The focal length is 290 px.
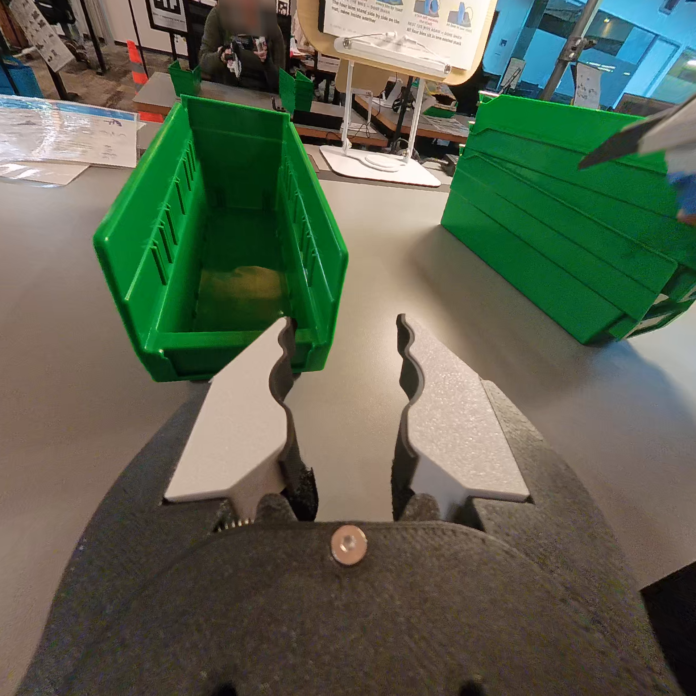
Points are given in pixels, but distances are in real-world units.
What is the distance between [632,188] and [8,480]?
1.510ft

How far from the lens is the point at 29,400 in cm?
16.8

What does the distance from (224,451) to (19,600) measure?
0.135 m

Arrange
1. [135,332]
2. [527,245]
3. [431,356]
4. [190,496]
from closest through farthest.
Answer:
[190,496], [431,356], [135,332], [527,245]

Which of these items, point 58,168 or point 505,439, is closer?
point 505,439

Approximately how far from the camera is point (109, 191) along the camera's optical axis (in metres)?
0.337

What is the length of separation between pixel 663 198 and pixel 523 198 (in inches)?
4.79

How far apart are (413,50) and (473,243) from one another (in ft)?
1.298

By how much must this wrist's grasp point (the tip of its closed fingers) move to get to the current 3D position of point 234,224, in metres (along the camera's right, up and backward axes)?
(-0.132, 0.127, -0.186)

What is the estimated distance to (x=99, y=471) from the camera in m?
0.151

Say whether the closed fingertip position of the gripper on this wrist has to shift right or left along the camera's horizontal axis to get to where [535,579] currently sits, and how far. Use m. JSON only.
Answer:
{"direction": "right", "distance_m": 0.029}

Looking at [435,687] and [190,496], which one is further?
[190,496]

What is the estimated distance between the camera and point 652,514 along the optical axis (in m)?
0.193

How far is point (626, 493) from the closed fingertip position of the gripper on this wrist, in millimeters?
228

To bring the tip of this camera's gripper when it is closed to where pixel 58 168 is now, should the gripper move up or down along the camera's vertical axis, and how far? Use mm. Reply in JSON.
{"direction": "up", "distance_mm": 198}

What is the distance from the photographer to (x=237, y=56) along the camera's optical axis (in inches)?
68.63

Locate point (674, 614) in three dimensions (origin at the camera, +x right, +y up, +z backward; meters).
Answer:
(0.173, -0.142, -0.155)

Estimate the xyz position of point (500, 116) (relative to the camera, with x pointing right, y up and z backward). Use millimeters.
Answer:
(173, 262, -331)

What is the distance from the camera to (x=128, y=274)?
0.445 feet

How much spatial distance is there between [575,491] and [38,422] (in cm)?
24.1

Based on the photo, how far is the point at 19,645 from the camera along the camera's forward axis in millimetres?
109

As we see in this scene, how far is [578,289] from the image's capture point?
0.971ft

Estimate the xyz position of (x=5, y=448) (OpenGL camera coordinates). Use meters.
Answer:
(-0.176, -0.052, -0.150)

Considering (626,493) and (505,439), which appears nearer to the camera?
(505,439)

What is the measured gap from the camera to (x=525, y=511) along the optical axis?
5.9cm

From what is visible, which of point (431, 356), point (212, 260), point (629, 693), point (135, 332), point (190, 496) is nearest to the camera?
point (629, 693)
